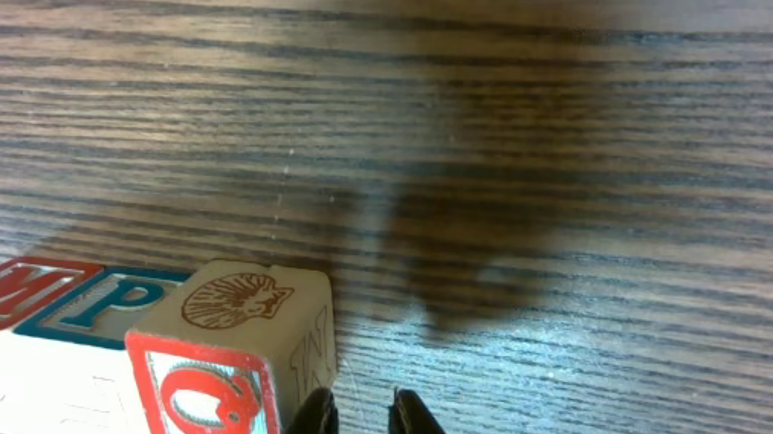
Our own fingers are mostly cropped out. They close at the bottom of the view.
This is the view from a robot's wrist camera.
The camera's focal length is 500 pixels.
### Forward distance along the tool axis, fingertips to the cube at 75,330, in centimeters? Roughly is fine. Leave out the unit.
1

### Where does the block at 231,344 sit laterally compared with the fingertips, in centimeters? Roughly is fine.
left 2

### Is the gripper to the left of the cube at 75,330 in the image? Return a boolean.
false

